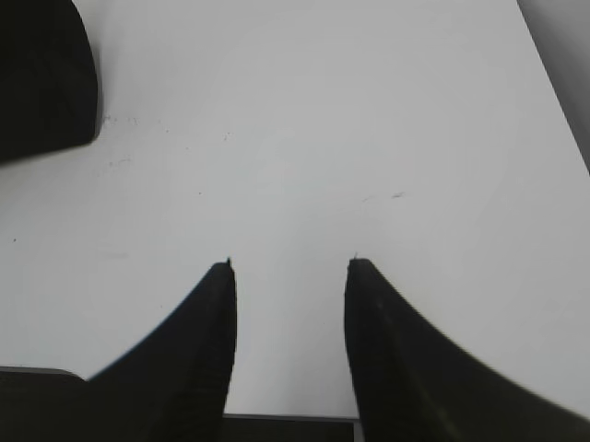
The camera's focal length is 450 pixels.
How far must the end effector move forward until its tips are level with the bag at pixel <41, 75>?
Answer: about 9.6 in
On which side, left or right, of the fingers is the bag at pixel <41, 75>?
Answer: left
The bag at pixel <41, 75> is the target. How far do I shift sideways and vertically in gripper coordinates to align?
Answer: left: 7.0 in / up: 0.9 in
